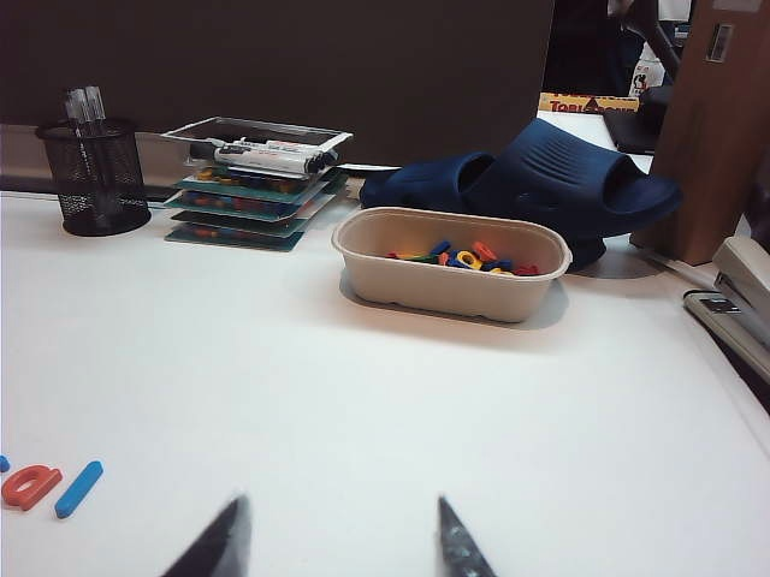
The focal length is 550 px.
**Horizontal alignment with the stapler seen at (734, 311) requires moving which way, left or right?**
right

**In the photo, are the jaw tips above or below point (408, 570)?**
above

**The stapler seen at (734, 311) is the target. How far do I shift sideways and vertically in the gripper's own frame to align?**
right 27.1cm, then down 16.0cm

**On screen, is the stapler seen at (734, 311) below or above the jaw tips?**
above

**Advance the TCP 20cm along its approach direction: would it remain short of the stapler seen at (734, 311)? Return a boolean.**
true

